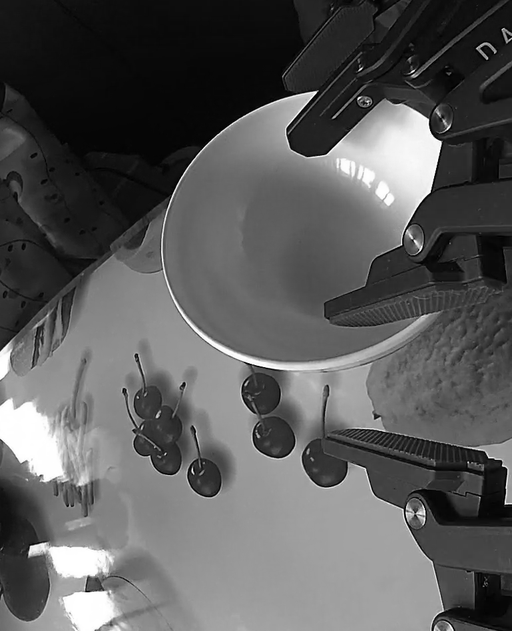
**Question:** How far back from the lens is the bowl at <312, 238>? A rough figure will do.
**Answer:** roughly 17 centimetres

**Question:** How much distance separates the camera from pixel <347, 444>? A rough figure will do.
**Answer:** roughly 10 centimetres

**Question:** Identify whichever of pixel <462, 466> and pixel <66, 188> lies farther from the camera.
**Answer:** pixel <66, 188>

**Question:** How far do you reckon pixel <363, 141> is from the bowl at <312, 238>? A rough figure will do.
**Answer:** roughly 5 centimetres

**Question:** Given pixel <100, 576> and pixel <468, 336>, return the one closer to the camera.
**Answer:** pixel <468, 336>

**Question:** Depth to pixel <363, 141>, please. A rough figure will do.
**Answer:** roughly 15 centimetres

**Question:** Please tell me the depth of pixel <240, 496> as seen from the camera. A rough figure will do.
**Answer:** roughly 17 centimetres

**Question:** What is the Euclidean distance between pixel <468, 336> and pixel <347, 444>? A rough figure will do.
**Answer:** roughly 8 centimetres

